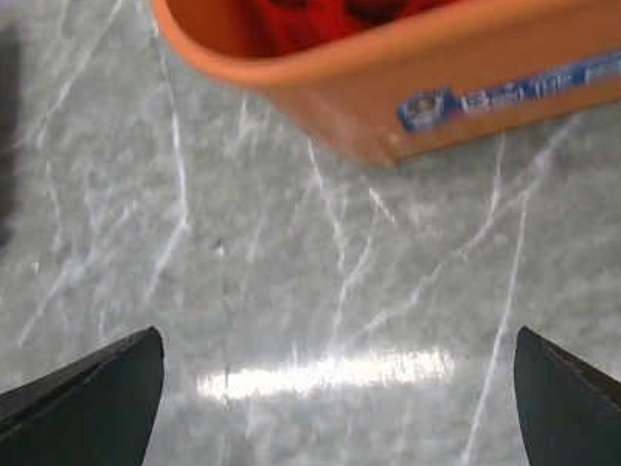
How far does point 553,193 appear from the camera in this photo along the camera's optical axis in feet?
1.216

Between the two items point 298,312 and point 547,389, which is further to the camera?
point 298,312

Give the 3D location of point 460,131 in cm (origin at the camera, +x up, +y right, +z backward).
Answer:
(5.9, 8.8, -35.6)

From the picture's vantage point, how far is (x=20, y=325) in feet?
1.686

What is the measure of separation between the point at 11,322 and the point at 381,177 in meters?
0.332

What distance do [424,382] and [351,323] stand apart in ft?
0.204

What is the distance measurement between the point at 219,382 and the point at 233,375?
12 mm

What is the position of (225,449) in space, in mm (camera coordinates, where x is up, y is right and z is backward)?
(-148, -57, -412)

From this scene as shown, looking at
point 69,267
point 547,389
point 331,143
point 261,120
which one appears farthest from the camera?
point 69,267

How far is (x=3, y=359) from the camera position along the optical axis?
51.2 centimetres

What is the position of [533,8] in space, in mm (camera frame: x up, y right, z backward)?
(88, 87, -237)

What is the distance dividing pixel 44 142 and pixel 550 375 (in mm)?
536

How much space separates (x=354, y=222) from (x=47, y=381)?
31.9cm

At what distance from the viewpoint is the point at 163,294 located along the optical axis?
0.466 metres

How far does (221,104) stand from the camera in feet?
1.614

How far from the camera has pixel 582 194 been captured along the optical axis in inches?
14.30

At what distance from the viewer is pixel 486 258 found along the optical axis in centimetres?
37.7

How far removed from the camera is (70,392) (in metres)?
0.105

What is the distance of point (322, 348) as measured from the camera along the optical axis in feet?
1.325

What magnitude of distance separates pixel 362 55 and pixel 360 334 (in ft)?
0.646

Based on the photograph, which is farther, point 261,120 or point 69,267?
point 69,267

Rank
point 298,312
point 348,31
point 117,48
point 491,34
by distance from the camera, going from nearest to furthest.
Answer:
point 491,34 < point 348,31 < point 298,312 < point 117,48

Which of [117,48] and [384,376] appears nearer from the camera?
[384,376]
